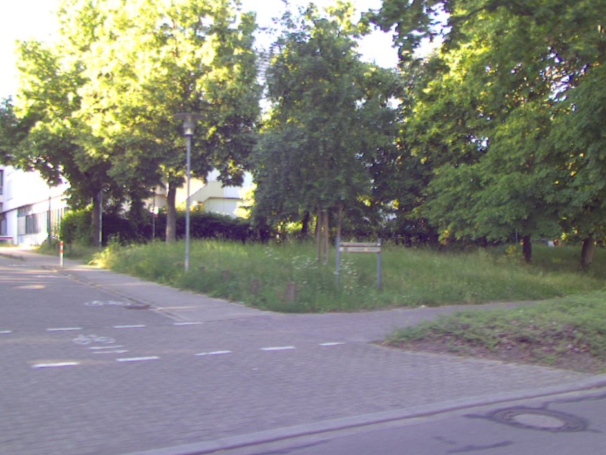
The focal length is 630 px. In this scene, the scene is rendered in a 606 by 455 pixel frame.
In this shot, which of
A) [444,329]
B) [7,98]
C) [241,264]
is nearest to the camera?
[444,329]

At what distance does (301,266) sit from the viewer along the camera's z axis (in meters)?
13.1

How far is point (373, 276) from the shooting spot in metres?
15.0

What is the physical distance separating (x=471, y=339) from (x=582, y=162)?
12.4m

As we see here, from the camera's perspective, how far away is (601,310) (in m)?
9.35

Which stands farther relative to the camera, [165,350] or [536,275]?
[536,275]

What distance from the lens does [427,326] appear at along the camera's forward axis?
917 centimetres

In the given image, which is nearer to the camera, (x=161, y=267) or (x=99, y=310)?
(x=99, y=310)

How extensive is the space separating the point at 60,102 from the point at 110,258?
984 cm

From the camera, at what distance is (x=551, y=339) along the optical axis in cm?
853

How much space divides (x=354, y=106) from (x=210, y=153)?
27.0 ft

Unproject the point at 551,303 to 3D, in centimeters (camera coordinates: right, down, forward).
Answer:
(373, 111, 989)

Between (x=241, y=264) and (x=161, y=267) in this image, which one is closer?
(x=241, y=264)

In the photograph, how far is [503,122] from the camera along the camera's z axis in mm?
21361

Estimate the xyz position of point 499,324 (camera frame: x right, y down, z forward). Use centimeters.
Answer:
(268, 129, 895)

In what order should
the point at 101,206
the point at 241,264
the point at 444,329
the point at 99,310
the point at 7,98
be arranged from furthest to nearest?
the point at 101,206
the point at 7,98
the point at 241,264
the point at 99,310
the point at 444,329

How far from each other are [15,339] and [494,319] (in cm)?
647

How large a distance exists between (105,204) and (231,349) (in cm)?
3069

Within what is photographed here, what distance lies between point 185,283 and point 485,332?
26.9 feet

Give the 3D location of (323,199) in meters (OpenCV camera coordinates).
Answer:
(0.48, -0.66, 15.67)

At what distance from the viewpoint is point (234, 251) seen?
17.3 meters

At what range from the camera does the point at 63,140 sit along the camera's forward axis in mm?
26893

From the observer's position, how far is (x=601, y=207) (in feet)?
61.7
